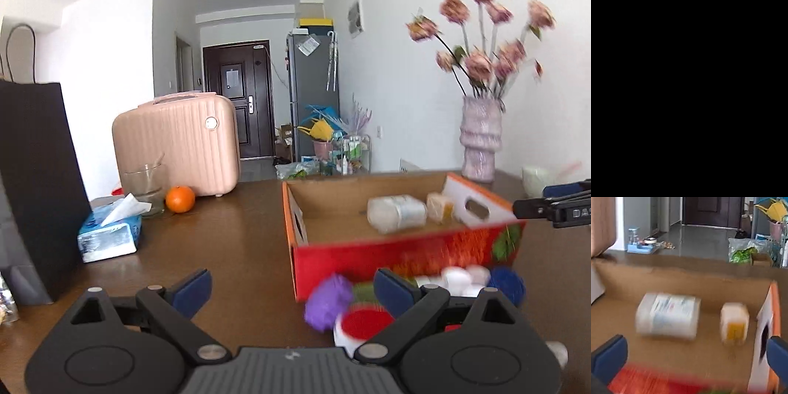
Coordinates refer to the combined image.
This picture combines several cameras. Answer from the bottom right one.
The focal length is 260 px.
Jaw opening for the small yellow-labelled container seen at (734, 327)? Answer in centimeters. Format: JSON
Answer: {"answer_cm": 4.0}
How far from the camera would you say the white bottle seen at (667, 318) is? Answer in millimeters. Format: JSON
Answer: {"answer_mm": 347}
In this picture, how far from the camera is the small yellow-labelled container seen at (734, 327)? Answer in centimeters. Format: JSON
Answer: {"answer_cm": 34.4}
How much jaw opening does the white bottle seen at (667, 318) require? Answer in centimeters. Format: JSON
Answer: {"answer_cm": 8.8}
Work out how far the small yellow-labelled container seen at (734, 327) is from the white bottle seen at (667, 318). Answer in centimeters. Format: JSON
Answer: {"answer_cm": 9.0}
